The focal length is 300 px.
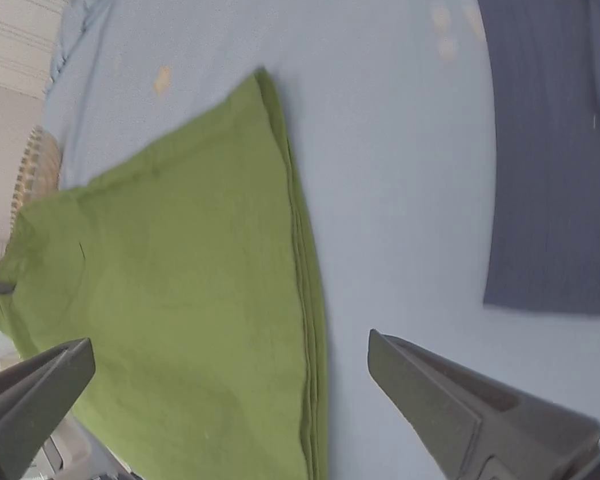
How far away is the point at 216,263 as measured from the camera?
180mm

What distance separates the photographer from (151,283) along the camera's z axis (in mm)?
211

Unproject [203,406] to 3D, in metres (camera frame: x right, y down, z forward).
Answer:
(-0.057, 0.109, 0.175)

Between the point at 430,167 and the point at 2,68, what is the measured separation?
2.630m

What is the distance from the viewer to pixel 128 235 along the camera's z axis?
0.771 feet

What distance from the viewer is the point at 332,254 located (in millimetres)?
155

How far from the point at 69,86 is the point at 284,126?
847mm

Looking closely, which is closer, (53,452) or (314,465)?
(314,465)

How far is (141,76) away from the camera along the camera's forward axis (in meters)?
0.307

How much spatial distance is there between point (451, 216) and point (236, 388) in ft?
0.472

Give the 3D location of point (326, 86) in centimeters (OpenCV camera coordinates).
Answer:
(1.9, -8.8, 16.2)

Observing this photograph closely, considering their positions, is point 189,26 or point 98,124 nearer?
point 189,26

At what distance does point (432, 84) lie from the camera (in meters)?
0.130

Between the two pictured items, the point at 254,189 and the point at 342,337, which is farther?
the point at 254,189

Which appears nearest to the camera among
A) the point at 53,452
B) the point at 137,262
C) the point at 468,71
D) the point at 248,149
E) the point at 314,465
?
the point at 468,71

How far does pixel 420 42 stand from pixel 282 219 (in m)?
0.120

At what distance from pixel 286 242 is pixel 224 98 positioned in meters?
0.117

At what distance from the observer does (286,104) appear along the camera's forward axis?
0.582 feet

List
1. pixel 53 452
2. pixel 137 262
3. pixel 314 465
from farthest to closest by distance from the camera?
pixel 53 452, pixel 137 262, pixel 314 465

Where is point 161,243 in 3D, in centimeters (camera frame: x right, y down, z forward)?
(-10.4, 0.5, 20.9)

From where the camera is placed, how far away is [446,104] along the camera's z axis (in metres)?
0.127

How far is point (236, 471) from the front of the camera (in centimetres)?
15.4

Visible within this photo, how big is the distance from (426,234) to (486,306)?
0.039 metres
